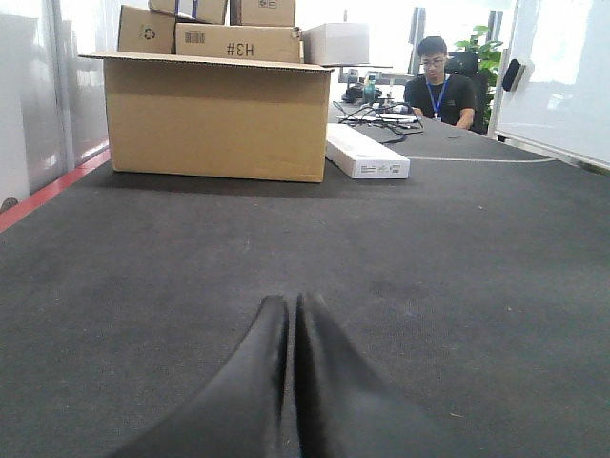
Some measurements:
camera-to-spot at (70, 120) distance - 105.7 centimeters.
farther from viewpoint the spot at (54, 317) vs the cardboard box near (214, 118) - The cardboard box near (214, 118).
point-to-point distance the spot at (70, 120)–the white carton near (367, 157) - 67.7 centimeters.
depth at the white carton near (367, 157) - 110.2 centimeters.
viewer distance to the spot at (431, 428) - 6.6 centimeters.
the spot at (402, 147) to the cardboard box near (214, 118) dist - 77.2 centimeters.
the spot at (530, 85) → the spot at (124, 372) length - 166.8 centimeters.
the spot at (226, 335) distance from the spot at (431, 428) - 40.5 centimeters.
